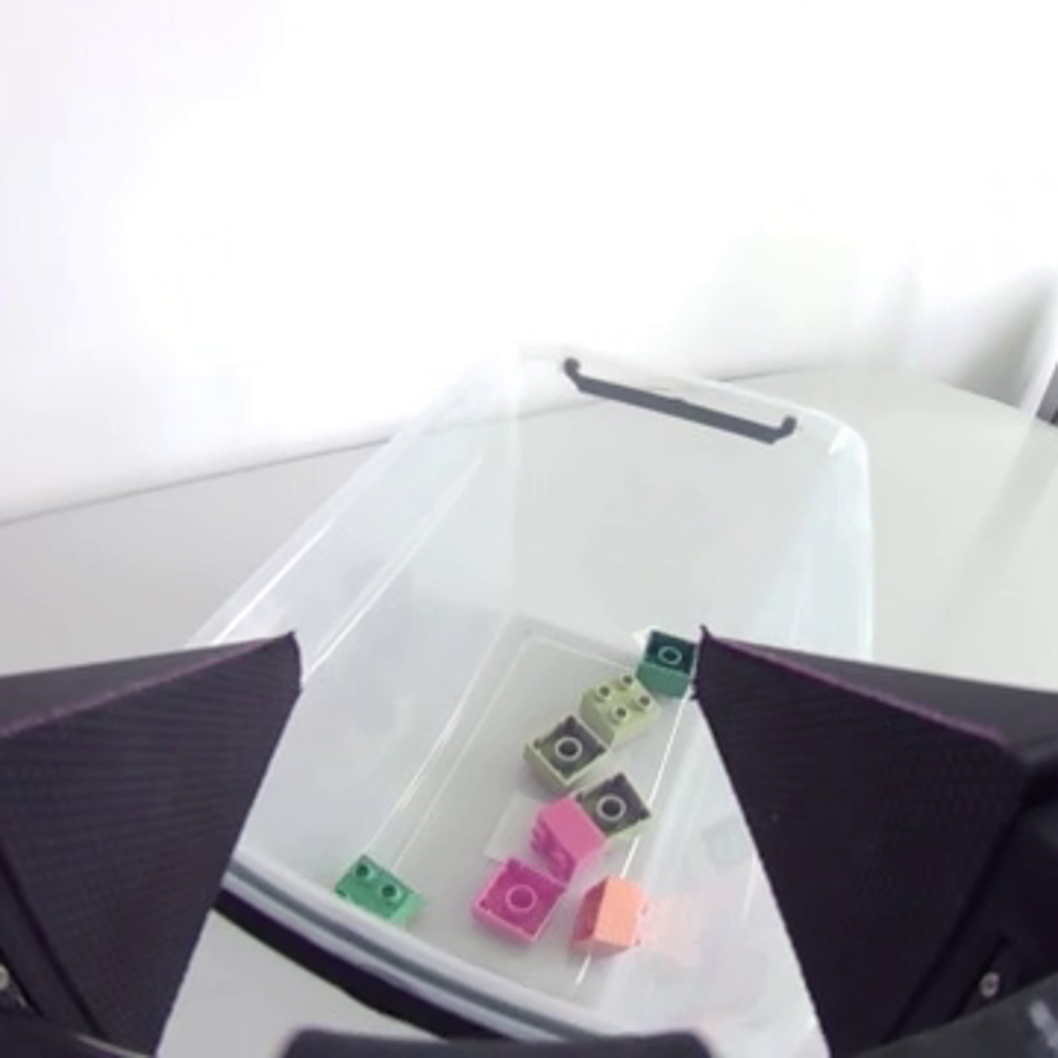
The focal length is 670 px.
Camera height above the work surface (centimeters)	32.4
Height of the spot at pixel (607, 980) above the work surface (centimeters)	0.0
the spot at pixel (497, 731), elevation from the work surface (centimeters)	0.0
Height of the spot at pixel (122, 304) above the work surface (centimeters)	16.2
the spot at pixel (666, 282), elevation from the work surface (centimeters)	11.4
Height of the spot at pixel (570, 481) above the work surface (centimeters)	10.6
